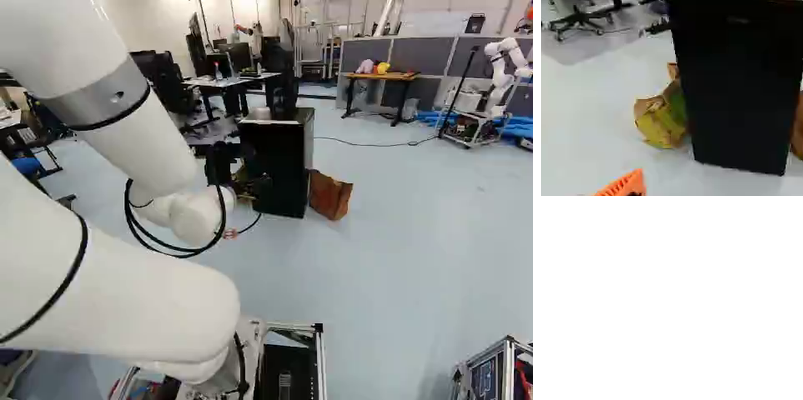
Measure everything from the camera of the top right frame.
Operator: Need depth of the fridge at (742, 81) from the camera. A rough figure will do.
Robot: about 0.8 m
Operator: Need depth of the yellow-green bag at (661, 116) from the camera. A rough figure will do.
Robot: about 1.3 m
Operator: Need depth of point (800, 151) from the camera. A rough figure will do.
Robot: about 1.1 m
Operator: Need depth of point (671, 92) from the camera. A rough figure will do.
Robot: about 1.4 m
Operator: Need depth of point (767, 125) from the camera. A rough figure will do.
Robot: about 0.9 m
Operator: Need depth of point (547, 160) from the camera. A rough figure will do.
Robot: about 1.4 m
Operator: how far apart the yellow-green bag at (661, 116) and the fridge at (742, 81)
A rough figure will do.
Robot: about 0.6 m
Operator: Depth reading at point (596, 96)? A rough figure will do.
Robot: about 1.9 m
